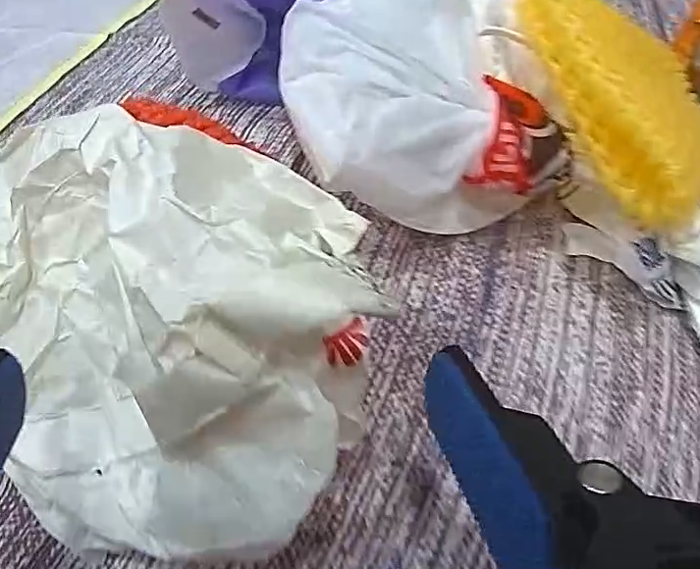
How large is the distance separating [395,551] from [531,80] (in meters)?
0.15

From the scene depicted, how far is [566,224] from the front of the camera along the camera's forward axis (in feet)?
0.70

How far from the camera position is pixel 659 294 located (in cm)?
19.2

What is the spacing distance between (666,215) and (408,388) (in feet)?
0.29

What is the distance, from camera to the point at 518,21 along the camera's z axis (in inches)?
7.47

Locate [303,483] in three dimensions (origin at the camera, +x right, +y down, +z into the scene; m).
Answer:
(-0.008, 0.041, 0.120)

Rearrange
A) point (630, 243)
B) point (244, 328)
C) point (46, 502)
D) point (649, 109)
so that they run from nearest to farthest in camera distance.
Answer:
1. point (244, 328)
2. point (46, 502)
3. point (649, 109)
4. point (630, 243)

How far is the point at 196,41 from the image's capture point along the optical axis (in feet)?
0.76

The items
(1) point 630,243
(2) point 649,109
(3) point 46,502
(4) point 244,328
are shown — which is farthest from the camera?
(1) point 630,243

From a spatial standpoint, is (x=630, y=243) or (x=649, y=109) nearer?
(x=649, y=109)

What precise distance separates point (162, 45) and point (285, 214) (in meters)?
0.24

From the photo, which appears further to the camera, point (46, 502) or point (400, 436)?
point (400, 436)

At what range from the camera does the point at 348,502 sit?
154 mm

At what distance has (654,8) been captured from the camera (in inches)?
13.09

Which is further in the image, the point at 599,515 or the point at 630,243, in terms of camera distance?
the point at 630,243

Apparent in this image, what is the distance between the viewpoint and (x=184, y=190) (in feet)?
0.40

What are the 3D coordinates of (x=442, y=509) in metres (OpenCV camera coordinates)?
(0.026, 0.060, 0.152)

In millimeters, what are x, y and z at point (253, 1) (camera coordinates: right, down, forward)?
(-35, -111, 217)

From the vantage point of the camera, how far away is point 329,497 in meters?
0.15

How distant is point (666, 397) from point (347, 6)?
6.14 inches

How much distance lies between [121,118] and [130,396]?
6.9 cm

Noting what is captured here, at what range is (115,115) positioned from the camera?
5.33 inches

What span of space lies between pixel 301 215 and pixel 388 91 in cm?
6.2
